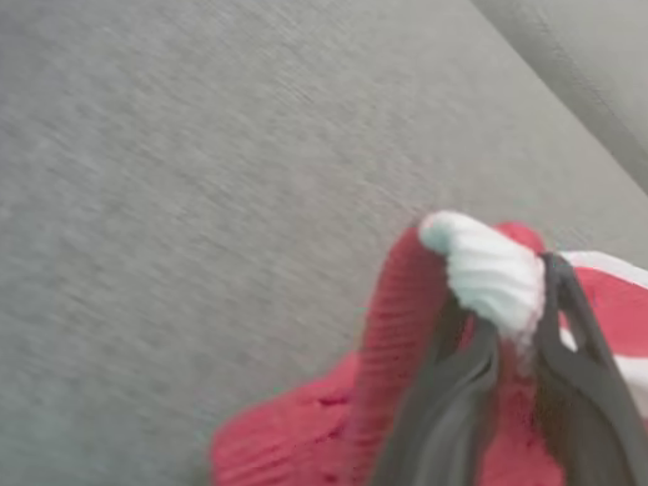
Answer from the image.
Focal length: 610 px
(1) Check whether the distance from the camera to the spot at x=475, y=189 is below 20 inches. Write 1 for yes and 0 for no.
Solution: 1
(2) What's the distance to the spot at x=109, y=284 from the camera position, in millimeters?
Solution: 147 millimeters.
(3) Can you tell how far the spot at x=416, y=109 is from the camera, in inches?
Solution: 9.2 inches.
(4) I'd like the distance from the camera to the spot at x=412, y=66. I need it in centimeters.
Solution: 24.2 centimeters.
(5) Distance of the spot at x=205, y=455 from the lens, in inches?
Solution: 5.7 inches.
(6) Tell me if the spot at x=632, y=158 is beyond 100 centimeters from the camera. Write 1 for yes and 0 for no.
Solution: 0
